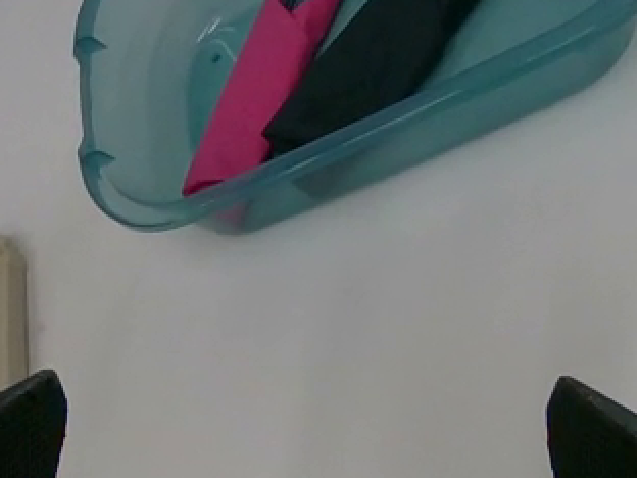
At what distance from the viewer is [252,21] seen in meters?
0.60

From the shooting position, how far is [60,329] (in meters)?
0.57

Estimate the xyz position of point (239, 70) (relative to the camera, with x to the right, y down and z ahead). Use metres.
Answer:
(-0.054, -0.114, 0.557)

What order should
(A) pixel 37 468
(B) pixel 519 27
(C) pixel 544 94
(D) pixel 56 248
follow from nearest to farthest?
1. (A) pixel 37 468
2. (C) pixel 544 94
3. (B) pixel 519 27
4. (D) pixel 56 248

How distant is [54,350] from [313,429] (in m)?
0.22

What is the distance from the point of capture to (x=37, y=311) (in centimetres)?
58.3

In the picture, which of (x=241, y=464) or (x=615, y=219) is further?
(x=241, y=464)

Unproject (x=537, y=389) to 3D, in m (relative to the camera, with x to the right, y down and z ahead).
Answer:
(0.111, 0.076, 0.400)

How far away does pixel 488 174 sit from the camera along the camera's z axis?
1.514ft

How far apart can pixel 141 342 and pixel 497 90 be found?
0.904 ft

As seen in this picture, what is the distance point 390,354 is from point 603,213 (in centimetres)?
13.6

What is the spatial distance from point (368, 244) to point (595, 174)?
0.13 meters

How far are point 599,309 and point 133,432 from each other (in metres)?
0.29

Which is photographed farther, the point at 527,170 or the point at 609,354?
the point at 527,170

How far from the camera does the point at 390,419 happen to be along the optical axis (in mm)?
429

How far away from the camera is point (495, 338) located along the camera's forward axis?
1.382 feet

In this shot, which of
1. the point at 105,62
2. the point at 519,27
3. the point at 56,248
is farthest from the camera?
the point at 56,248

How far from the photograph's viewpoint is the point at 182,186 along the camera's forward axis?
20.97 inches

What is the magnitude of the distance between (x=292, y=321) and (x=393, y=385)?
0.257ft

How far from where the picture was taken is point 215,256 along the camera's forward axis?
529mm

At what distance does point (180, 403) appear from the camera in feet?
1.62

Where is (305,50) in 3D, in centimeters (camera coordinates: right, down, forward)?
(-0.9, -12.5, 54.5)

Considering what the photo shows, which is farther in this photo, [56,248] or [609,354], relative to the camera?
[56,248]
